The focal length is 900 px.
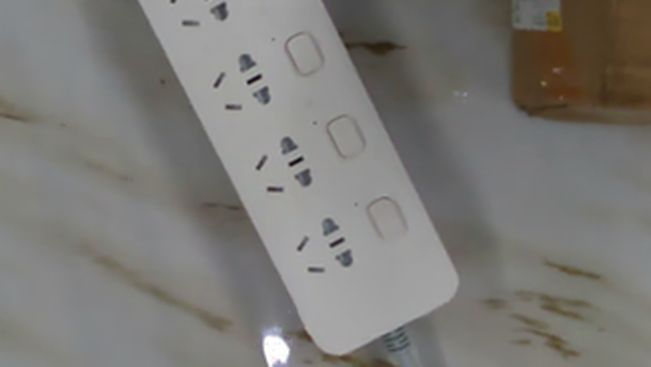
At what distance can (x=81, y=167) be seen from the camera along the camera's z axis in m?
0.430

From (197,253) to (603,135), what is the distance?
8.19 inches

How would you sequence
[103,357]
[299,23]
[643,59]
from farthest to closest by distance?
[103,357] > [299,23] > [643,59]

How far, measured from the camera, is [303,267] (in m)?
0.419

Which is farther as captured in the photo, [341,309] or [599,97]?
[341,309]

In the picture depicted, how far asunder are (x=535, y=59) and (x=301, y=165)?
112 millimetres

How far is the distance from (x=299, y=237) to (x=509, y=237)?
0.367ft

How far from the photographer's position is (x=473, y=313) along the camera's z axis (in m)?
0.463

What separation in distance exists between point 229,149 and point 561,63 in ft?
0.474

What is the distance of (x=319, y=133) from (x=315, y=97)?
0.65 inches

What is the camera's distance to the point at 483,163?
0.458m

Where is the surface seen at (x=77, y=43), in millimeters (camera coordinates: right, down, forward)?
(-119, -67, 425)

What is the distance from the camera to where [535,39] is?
40.8 cm

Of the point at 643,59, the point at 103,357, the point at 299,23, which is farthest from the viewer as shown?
the point at 103,357

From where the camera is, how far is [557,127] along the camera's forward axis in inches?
18.20

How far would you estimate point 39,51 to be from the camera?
423mm

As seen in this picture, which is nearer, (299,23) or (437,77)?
(299,23)

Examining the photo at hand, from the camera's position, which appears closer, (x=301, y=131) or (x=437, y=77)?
(x=301, y=131)

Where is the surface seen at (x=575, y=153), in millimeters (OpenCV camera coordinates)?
(122, -15, 464)

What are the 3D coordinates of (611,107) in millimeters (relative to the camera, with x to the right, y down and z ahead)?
(95, -25, 317)

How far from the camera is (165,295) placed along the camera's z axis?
1.446 ft

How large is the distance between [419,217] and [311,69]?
0.085 metres

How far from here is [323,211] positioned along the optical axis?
1.372 ft
